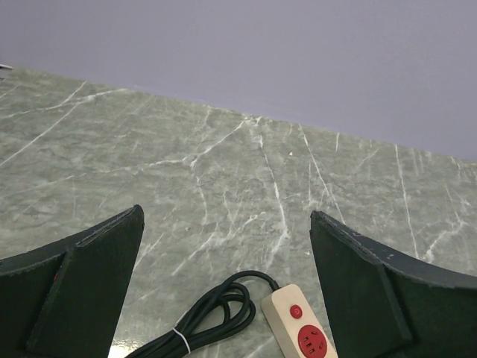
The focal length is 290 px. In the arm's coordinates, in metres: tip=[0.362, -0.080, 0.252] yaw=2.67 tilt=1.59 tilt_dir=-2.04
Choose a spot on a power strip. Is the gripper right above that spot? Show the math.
Power strip: at (300, 335)
Going straight down, the gripper lands at: (175, 325)
Error right in the image ≈ 0.137 m
Error up in the image ≈ -0.004 m
Image right, in the arm's axes = (cos(yaw), sin(yaw)) = (cos(2.67), sin(2.67)) = (-0.891, 0.454)
Image up, in the arm's axes = (-sin(yaw), cos(yaw)) = (-0.454, -0.891)
Move = error right × image right + error up × image up = 0.137 × (-0.891, 0.454) + (-0.004) × (-0.454, -0.891) = (-0.120, 0.066) m
New position = tip + move = (0.362, -0.080) + (-0.120, 0.066) = (0.242, -0.014) m
Length of the move = √((-0.120)² + 0.066²) = 0.137 m
Lined up (within 0.02 m)? 0.137 ≥ 0.02, so no
